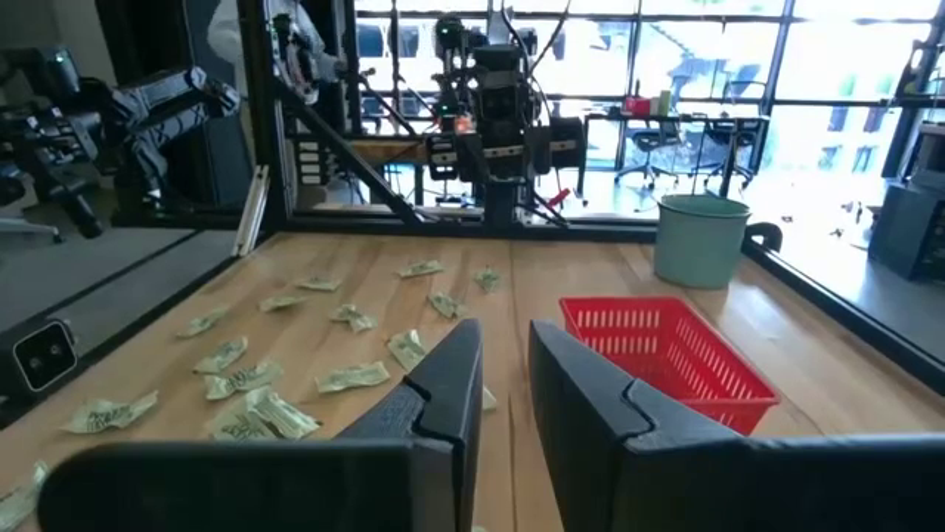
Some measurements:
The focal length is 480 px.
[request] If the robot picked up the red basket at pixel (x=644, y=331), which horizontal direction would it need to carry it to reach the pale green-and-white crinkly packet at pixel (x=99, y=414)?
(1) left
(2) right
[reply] (1)
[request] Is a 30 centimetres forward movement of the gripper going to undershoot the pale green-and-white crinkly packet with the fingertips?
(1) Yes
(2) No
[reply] (2)
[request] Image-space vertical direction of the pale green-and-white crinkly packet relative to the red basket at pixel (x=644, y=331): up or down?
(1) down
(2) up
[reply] (1)
